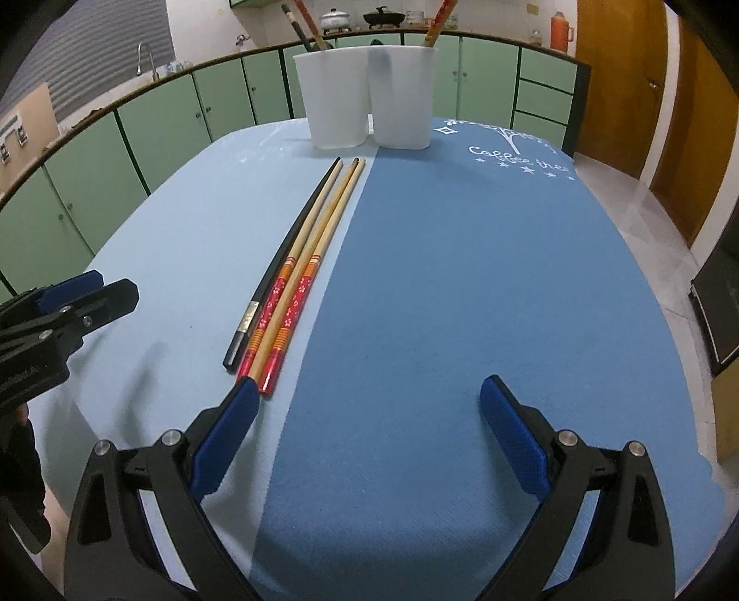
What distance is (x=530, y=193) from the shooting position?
0.219 m

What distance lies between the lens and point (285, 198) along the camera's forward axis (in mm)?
226

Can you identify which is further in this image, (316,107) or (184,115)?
(184,115)

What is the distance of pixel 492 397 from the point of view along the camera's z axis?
0.099 m

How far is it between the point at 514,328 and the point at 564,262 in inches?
3.08

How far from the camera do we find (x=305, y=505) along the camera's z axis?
0.088 metres

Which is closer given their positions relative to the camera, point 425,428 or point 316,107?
point 425,428

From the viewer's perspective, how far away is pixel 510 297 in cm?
14.7

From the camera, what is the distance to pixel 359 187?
0.748 ft

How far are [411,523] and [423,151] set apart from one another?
12.38 inches

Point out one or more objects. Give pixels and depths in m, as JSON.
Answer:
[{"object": "dark-blue mat", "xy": [485, 278], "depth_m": 0.157}, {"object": "white twin utensil holder", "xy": [365, 93], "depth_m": 0.241}, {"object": "black chopstick", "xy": [272, 268], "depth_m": 0.167}]

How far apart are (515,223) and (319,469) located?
0.665ft

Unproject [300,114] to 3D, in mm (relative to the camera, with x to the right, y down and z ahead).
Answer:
(-552, -1490, 1846)

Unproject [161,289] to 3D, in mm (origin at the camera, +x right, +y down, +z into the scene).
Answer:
(-156, -9, 169)

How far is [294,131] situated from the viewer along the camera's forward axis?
0.354 meters

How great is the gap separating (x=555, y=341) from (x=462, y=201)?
13.2 cm

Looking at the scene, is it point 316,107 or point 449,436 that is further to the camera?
point 316,107

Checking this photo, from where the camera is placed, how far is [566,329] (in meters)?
0.130
